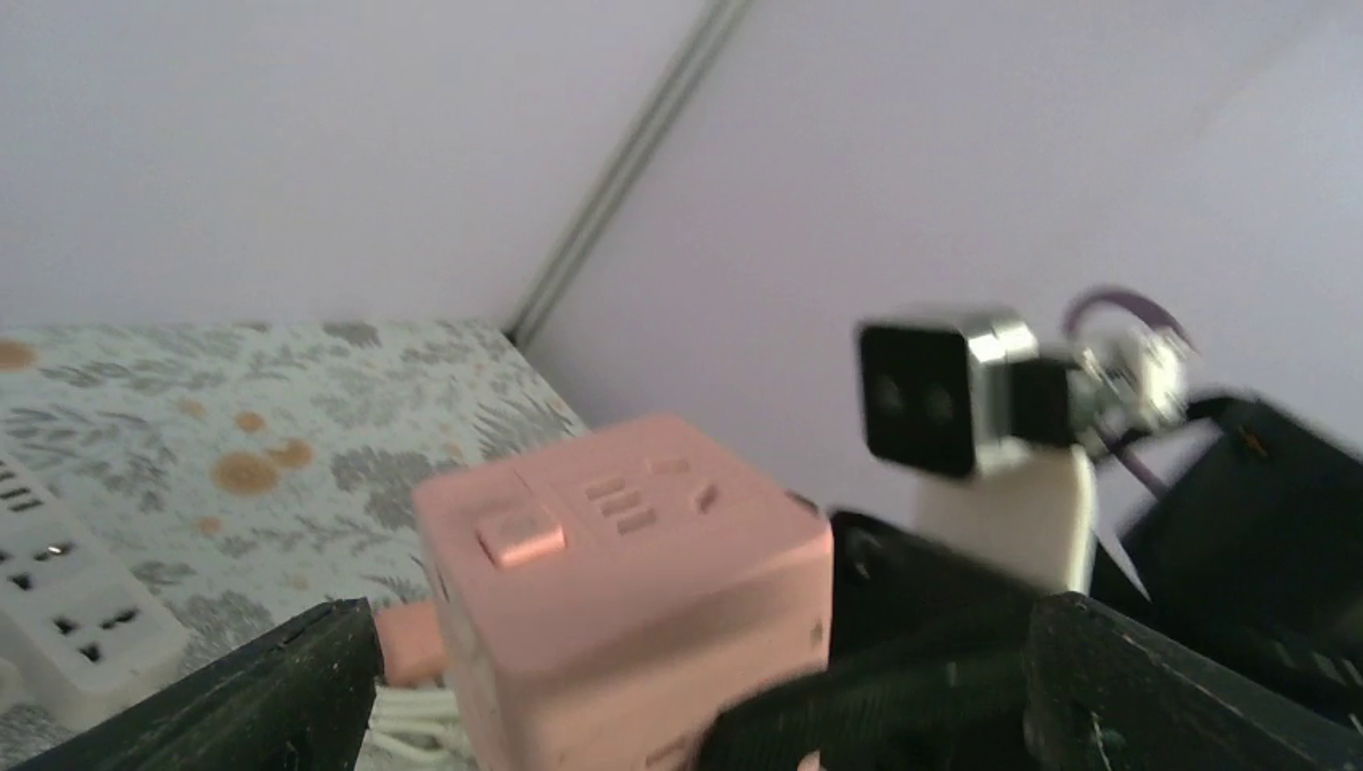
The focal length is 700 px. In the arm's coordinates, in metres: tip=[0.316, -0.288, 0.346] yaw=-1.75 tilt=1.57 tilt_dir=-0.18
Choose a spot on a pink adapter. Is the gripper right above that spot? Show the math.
Pink adapter: at (632, 561)
Going straight down, the gripper lands at: (642, 694)
Offset right in the image: about -0.007 m
Offset up in the image: about 0.018 m
Image right, in the arm's axes = (cos(yaw), sin(yaw)) = (cos(-1.75), sin(-1.75)) = (-0.178, -0.984)
Image up, in the arm's axes = (-sin(yaw), cos(yaw)) = (0.984, -0.178)
Move = offset right * image right + offset up * image up = -0.007 * (-0.178, -0.984) + 0.018 * (0.984, -0.178) = (0.019, 0.004) m
New position = tip + move = (0.316, -0.288) + (0.019, 0.004) = (0.335, -0.284) m
Distance to move = sqrt(0.019^2 + 0.004^2) = 0.019 m
Lined up (within 0.02 m)? 0.019 < 0.02, so yes
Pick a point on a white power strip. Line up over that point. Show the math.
White power strip: at (92, 638)
Going straight down, the gripper lands at: (642, 694)
Offset right in the image: about -0.137 m
Offset up in the image: about 0.169 m
Image right, in the arm's axes = (cos(yaw), sin(yaw)) = (cos(-1.75), sin(-1.75)) = (-0.178, -0.984)
Image up, in the arm's axes = (-sin(yaw), cos(yaw)) = (0.984, -0.178)
Move = offset right * image right + offset up * image up = -0.137 * (-0.178, -0.984) + 0.169 * (0.984, -0.178) = (0.191, 0.105) m
New position = tip + move = (0.316, -0.288) + (0.191, 0.105) = (0.507, -0.183) m
Distance to move = sqrt(0.191^2 + 0.105^2) = 0.218 m
Lined up before moving (within 0.02 m)? 0.218 >= 0.02, so no
